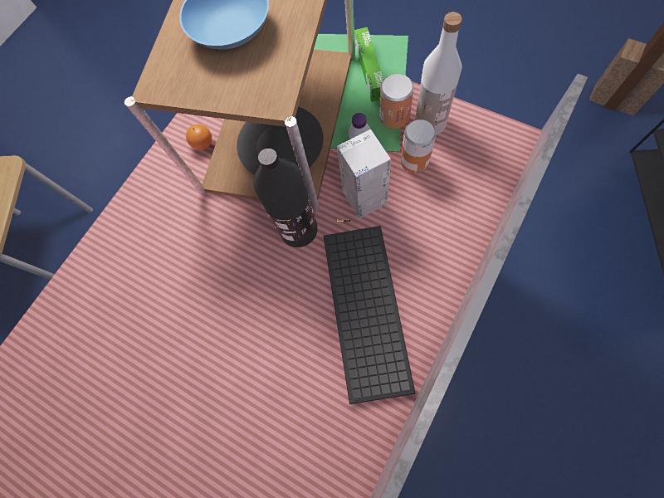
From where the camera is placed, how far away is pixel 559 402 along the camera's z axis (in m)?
1.622

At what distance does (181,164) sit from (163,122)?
5.023 feet

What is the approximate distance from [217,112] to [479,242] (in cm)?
59.5

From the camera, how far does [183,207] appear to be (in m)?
1.011

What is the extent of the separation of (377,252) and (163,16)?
2339mm

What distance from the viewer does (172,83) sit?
71.3 cm

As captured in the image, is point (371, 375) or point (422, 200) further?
point (422, 200)

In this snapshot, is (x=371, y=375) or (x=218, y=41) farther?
(x=371, y=375)

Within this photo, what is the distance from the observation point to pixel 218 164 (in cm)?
102.0

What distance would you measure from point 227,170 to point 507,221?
63.3 centimetres

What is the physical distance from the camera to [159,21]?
2.464 metres

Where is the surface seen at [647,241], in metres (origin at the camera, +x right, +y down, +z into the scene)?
(1.341, -0.033, 1.797)

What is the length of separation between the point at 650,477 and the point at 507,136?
140.4cm

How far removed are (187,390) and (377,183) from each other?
1.879ft

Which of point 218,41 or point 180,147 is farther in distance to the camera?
point 180,147

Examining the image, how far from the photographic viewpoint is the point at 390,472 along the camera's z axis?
666 millimetres

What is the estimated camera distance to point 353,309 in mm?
879

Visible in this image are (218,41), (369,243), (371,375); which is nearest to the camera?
(218,41)

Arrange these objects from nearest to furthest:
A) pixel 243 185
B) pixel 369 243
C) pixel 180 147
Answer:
1. pixel 369 243
2. pixel 243 185
3. pixel 180 147

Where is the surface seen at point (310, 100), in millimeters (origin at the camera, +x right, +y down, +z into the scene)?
(-53, -371, 1059)

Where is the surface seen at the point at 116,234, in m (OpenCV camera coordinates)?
(-0.510, -0.034, 1.003)

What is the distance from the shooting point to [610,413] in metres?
1.594

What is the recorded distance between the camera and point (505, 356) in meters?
1.693
